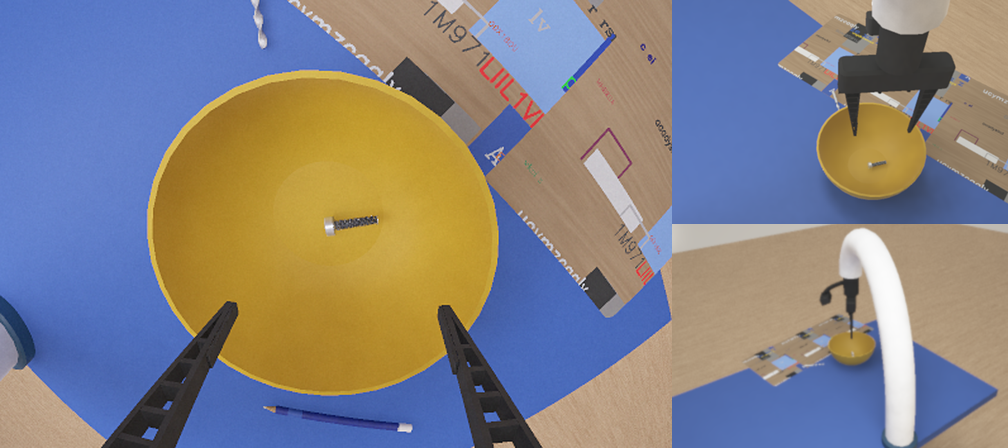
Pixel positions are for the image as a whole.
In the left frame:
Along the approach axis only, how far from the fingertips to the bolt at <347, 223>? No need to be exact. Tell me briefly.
88 millimeters from the fingertips.

